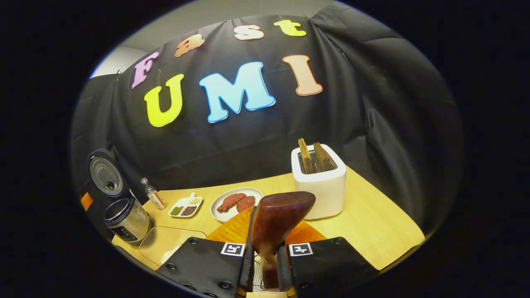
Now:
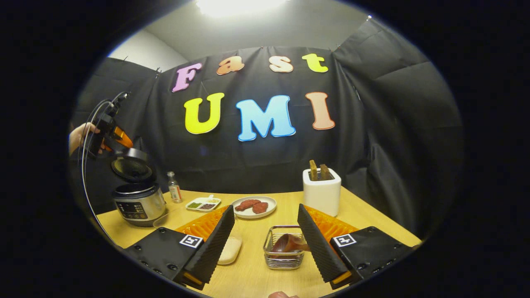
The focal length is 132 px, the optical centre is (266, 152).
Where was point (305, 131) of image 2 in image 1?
[288, 99]
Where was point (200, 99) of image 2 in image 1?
[159, 87]
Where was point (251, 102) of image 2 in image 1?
[216, 76]
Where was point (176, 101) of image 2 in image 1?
[136, 97]
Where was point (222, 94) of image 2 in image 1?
[181, 75]
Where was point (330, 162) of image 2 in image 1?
[322, 132]
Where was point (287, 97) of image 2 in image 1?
[260, 64]
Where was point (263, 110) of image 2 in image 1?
[232, 82]
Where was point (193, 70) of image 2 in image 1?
[150, 60]
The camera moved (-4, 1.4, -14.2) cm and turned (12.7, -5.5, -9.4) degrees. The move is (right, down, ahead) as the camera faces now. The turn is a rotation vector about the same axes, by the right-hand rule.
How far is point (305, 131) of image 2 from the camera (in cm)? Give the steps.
Same point in image 1: (288, 99)
Lens distortion: too large to triangulate
Estimated depth ≈ 79.5 cm
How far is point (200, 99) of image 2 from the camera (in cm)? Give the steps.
Same point in image 1: (159, 87)
Lens distortion: too large to triangulate
Estimated depth ≈ 79.6 cm
